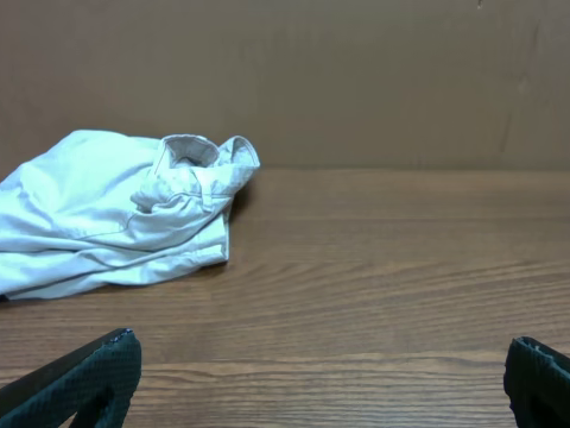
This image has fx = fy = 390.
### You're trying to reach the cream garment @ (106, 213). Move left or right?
left

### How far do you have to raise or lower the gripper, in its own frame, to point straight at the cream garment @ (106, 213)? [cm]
down 9.4

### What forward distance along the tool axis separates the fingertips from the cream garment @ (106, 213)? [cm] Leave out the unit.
27.2

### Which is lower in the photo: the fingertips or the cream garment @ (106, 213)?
the fingertips

